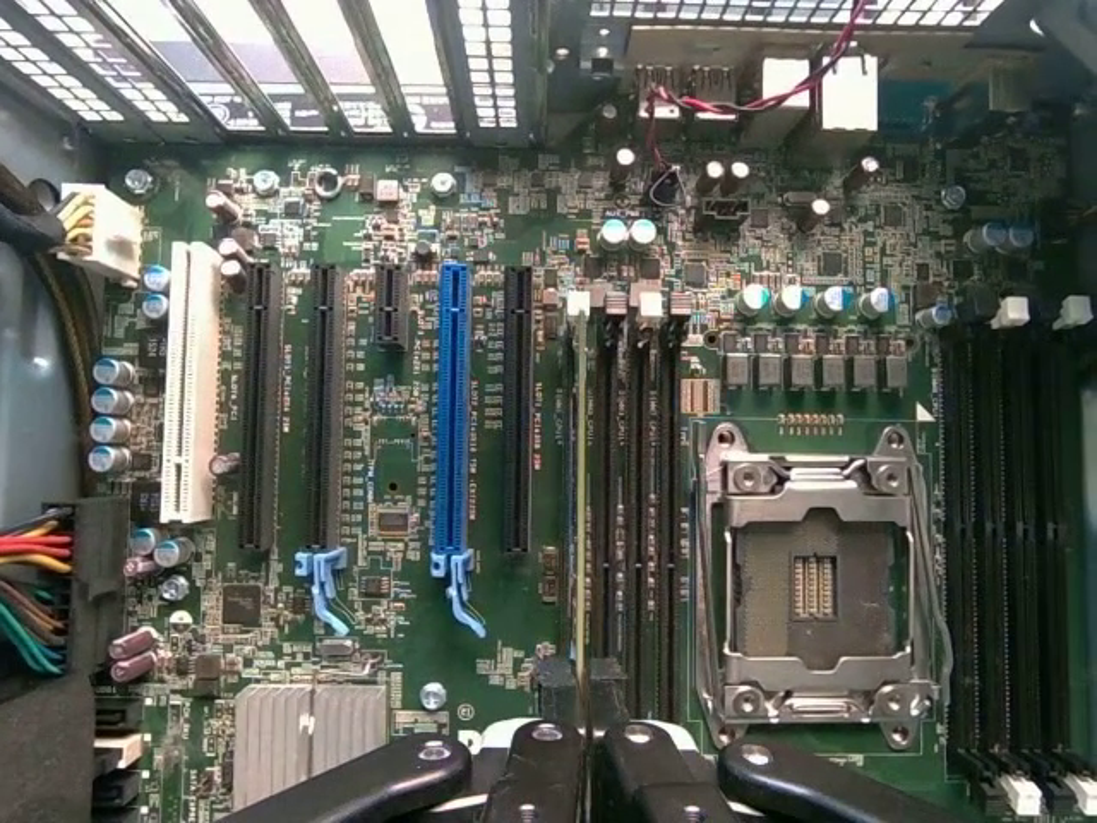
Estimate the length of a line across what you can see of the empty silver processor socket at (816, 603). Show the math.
Real size ≈ 8.4 cm
Endpoints: (815, 722), (819, 457)
Apparent size = sqrt((819 - 815)^2 + (722 - 457)^2) = 265 px
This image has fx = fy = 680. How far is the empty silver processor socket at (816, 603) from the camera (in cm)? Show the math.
Distance from the camera = focal length * real size / apparent size = 680 * 8.4 / 265 = 21.6 cm
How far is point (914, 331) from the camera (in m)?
0.223
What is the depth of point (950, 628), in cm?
21.6
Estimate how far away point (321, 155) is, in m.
0.223
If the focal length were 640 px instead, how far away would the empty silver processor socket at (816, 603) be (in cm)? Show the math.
Distance from the camera = focal length * real size / apparent size = 640 * 8.4 / 265 = 20.3 cm
